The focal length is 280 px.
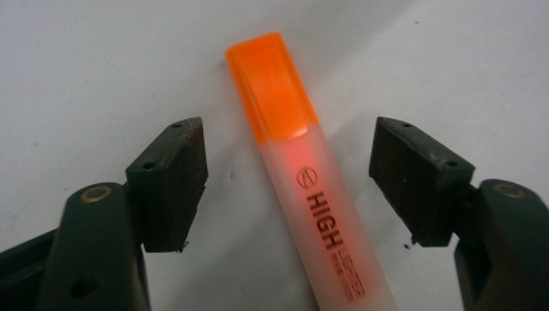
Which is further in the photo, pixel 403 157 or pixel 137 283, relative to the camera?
pixel 403 157

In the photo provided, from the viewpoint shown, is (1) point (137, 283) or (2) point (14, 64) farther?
(2) point (14, 64)

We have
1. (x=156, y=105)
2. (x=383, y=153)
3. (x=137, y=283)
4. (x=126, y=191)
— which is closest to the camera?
(x=137, y=283)

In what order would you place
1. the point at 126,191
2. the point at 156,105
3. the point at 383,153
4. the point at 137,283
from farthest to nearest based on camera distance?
the point at 156,105 > the point at 383,153 > the point at 126,191 > the point at 137,283

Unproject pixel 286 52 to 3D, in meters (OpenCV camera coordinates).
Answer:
(0.005, -0.038, 0.102)

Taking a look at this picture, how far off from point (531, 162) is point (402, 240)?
0.06 meters

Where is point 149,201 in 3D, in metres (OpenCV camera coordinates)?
(-0.031, 0.011, 0.069)

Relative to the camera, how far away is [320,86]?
0.12 metres

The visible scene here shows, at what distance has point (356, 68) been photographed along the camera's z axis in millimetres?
116

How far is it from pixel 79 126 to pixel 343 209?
0.349ft

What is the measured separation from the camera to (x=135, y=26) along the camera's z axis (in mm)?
117

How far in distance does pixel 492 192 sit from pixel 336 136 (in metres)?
0.06

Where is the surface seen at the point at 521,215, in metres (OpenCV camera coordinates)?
(0.054, 0.013, 0.060)

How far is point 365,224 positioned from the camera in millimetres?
108

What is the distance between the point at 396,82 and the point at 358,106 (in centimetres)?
2.0

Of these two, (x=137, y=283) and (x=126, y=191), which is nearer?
(x=137, y=283)

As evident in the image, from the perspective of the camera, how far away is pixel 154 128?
0.365 feet

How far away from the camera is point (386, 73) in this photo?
0.12 meters

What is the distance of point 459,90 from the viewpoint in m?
0.12

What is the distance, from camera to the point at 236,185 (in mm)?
109

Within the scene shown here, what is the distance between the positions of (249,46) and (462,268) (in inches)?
3.67

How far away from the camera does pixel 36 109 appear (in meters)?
0.11

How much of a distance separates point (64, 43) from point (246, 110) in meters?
0.08
